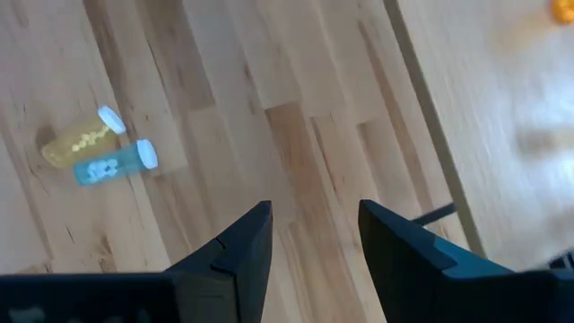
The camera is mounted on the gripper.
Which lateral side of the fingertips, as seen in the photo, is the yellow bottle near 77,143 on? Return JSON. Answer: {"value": "left"}
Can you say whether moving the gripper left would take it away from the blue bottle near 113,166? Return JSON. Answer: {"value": false}
